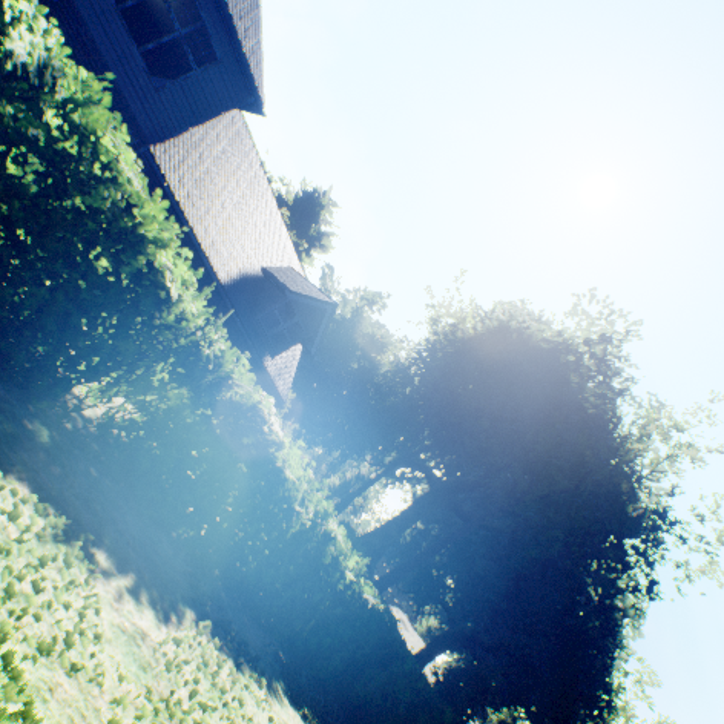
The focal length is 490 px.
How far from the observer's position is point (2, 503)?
3632mm

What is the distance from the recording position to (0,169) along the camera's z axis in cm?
425

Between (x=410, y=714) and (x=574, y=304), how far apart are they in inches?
1362

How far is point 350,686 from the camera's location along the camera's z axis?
12.8m

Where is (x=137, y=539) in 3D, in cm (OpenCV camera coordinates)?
(-283, 222, 595)

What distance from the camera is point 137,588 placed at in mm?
5152

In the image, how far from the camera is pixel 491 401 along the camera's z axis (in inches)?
1447

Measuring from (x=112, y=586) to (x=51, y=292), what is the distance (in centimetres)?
308

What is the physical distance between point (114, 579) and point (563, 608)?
45.9 m

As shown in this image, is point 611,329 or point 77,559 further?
point 611,329

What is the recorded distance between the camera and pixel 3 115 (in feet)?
14.3

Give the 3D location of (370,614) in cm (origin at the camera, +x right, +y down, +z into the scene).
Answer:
(16, 613, 1189)

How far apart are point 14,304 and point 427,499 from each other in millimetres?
43768

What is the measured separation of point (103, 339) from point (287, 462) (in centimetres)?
391

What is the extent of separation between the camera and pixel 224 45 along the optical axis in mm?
13225

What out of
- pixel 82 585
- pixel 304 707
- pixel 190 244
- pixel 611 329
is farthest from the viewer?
pixel 611 329

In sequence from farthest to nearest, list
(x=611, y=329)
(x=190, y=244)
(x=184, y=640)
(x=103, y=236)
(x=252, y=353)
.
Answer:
(x=611, y=329), (x=252, y=353), (x=190, y=244), (x=184, y=640), (x=103, y=236)

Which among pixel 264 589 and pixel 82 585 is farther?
pixel 264 589

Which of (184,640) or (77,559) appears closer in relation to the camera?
(77,559)

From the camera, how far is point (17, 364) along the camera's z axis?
16.5 ft

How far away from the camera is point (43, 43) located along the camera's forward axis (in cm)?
422

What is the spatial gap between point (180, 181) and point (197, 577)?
1154 cm

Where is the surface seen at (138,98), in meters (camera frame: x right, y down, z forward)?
(-5.95, -6.96, 12.72)
